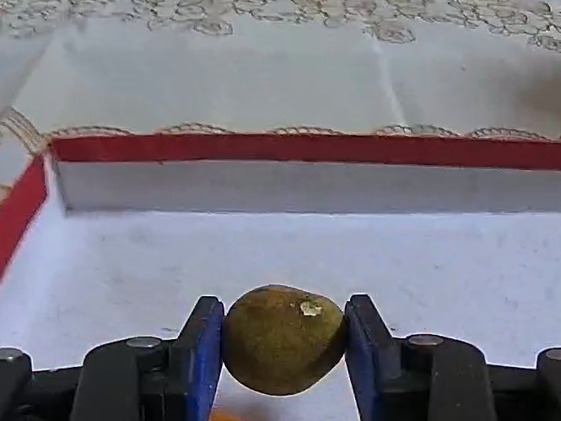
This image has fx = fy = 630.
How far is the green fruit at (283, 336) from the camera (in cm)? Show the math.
Real size ≈ 2.5 cm
Opposite edges: (283, 286), (283, 394)
Apparent size = 394 − 286 = 108 px
Depth = focal length × real size / apparent size = 630 × 2.5 / 108 = 14.6 cm
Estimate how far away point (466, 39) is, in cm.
41.0
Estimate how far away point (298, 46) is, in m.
0.390
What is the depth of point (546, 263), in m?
0.232
